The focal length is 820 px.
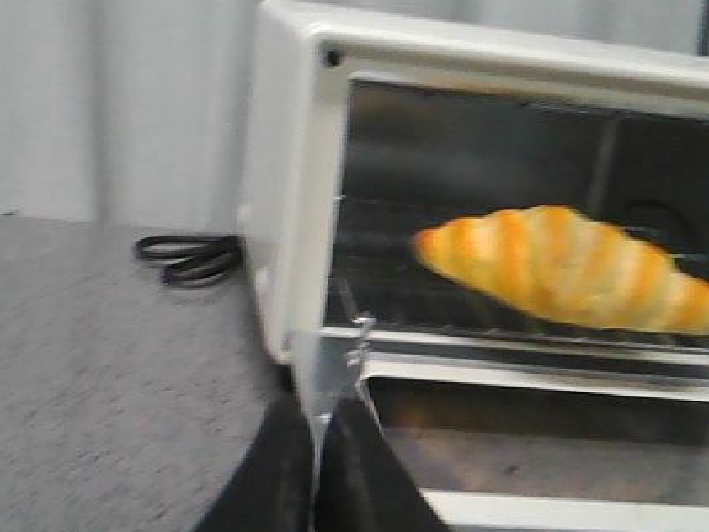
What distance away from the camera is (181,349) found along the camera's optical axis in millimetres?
498

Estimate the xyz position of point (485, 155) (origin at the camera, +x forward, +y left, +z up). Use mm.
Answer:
(680, -108, 91)

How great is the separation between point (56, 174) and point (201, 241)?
0.465 ft

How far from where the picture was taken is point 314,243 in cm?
42.1

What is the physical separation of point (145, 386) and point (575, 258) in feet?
0.778

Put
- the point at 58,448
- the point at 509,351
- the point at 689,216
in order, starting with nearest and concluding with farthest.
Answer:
the point at 58,448, the point at 509,351, the point at 689,216

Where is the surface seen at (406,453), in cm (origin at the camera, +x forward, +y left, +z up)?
(42.6, -2.6, -9.5)

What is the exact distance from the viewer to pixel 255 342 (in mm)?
520

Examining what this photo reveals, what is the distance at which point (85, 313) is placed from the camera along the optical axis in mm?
524

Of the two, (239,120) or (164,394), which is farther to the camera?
(239,120)

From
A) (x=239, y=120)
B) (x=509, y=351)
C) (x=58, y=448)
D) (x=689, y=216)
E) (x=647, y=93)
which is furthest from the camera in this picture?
(x=239, y=120)

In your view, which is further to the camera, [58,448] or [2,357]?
[2,357]

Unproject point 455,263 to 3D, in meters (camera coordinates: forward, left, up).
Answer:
(0.439, -0.053, 0.001)

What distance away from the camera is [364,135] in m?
0.648

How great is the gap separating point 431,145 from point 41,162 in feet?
1.049

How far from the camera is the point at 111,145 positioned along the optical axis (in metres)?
0.691

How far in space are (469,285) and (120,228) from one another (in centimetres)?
35.1

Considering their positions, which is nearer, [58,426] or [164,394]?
[58,426]

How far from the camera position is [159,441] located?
1.336 ft

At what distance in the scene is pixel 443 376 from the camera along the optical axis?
436 mm

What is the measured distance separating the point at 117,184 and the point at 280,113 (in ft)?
1.030

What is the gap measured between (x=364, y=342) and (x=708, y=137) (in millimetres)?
289

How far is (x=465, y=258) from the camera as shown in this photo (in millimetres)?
435
